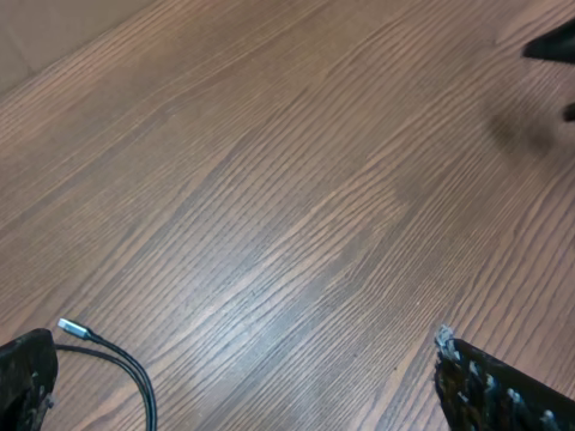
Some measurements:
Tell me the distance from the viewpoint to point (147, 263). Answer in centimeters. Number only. 38.7
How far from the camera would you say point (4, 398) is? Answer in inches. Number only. 2.8
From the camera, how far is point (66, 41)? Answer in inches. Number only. 18.8
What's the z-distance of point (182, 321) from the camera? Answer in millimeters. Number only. 368
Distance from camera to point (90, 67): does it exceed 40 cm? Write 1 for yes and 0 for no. 1
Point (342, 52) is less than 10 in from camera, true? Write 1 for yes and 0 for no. 0
